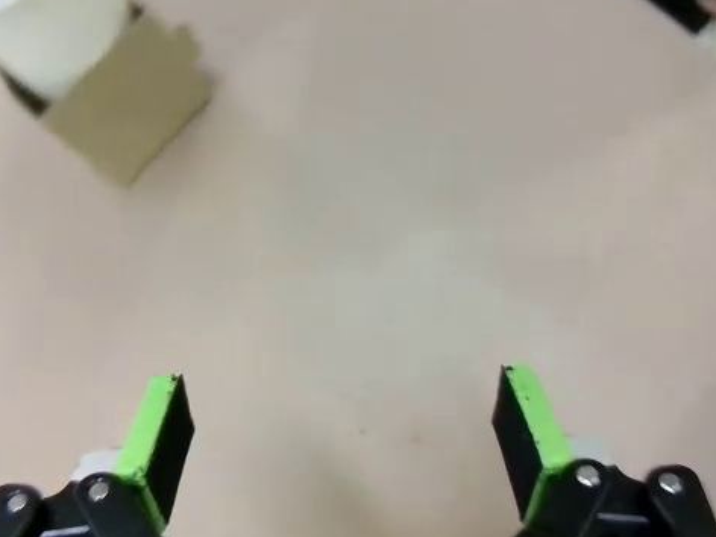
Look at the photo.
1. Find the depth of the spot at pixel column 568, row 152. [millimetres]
294
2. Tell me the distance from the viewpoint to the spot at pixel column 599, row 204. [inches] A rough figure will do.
11
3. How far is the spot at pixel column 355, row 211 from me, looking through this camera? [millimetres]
300
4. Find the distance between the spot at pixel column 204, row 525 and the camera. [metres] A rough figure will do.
0.27
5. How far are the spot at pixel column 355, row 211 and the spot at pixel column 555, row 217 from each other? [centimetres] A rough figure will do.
11
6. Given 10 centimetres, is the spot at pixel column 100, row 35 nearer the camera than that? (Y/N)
N
